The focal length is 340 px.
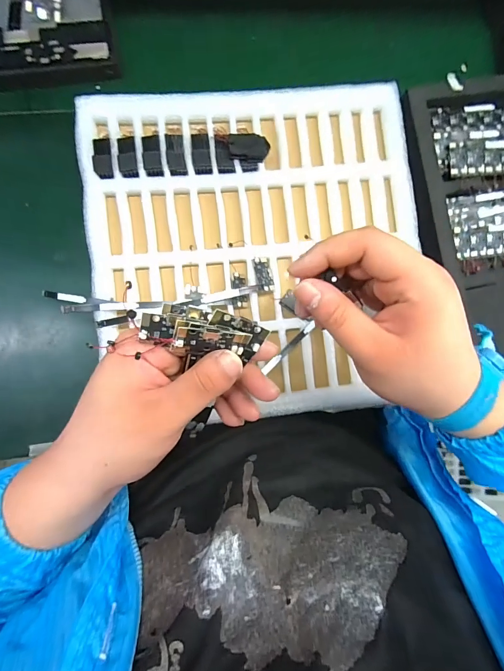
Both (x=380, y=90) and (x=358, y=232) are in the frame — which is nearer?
(x=358, y=232)

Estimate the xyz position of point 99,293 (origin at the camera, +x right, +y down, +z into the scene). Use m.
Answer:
(-0.153, -0.043, 0.343)

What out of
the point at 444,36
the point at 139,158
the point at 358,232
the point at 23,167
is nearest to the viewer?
the point at 358,232

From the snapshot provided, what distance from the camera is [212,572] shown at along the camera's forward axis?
0.197 meters

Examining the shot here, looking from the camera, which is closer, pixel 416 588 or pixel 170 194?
pixel 416 588

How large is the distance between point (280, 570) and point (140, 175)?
14.43 inches

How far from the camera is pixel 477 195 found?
434 mm

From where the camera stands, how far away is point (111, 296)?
1.138ft

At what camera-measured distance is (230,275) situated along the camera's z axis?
0.358m

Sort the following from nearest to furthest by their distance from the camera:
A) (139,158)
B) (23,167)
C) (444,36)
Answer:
(139,158), (23,167), (444,36)

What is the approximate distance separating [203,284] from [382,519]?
25.7 centimetres

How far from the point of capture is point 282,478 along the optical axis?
0.931ft

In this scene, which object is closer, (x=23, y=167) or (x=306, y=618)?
(x=306, y=618)

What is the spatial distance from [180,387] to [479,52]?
582 millimetres

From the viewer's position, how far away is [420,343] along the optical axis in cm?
18.6

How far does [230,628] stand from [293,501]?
93 mm

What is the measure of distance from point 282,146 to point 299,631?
0.408m

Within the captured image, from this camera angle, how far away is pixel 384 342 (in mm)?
193

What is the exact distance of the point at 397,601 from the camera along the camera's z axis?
0.186m

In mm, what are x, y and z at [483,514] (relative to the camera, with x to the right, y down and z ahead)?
(168, 130, 248)

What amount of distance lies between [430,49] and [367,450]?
1.716ft

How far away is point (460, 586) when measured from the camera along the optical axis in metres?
0.203

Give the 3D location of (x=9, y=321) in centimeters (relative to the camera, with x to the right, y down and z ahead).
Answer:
(-27.5, -1.5, 38.7)
